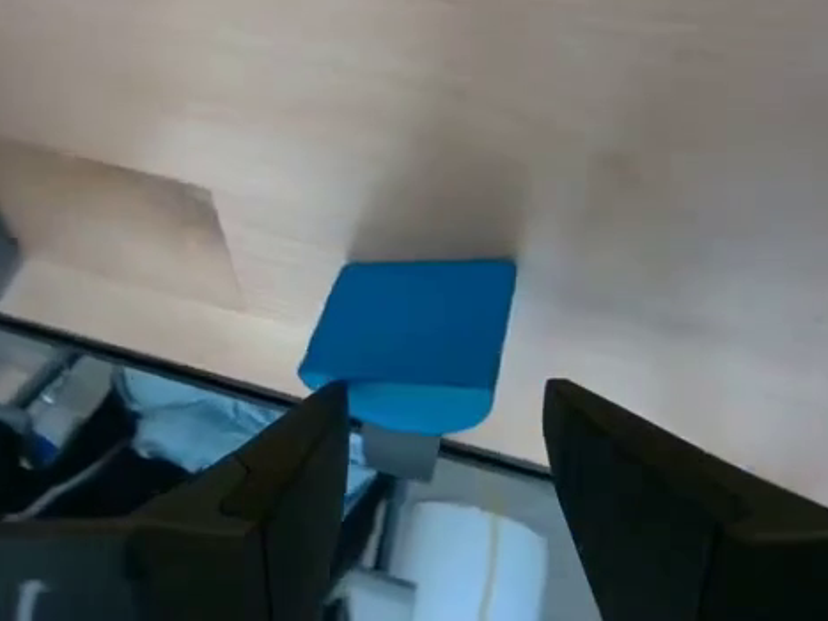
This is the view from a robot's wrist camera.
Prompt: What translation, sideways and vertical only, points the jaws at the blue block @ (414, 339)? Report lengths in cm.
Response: 0.6 left, 1.2 up

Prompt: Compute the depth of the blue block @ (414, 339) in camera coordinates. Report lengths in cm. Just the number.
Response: 10.5

